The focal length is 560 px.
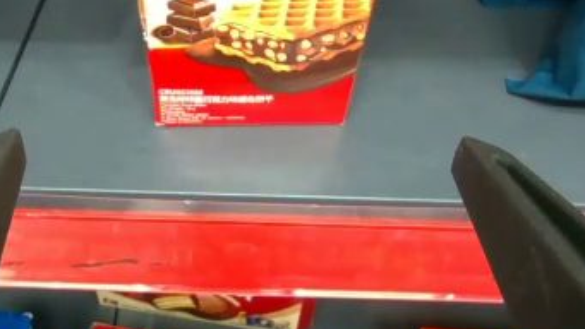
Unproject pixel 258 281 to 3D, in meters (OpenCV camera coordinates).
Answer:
(-0.016, 0.053, 0.256)

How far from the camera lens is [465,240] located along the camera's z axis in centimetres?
25.7

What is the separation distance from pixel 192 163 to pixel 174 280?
5.5cm

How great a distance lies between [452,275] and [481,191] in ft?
0.511

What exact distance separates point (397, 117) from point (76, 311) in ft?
1.561

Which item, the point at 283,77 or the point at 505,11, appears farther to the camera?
the point at 505,11

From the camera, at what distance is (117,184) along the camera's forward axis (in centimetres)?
24.9

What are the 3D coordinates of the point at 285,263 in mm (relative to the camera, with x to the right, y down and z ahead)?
(-4, 44, 254)

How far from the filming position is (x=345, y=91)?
10.89 inches

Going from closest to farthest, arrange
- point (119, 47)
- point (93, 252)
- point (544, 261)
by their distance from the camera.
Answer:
point (544, 261) < point (93, 252) < point (119, 47)

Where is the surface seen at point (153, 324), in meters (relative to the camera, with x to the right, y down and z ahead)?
(-0.153, 0.177, 0.601)

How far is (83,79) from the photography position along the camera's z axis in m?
0.295

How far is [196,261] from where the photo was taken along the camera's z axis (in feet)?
0.820

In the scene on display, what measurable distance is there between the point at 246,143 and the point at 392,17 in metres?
0.146

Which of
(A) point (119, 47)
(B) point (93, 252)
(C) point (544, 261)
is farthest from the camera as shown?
(A) point (119, 47)

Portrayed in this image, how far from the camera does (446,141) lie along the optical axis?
291 millimetres

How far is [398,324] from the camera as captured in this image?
66.3 centimetres

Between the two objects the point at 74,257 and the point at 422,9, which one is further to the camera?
the point at 422,9

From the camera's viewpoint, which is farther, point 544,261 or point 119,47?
point 119,47

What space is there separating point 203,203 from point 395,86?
0.131 meters

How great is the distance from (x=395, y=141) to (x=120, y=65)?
154 mm

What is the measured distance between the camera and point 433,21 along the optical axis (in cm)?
36.4

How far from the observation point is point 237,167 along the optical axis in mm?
264
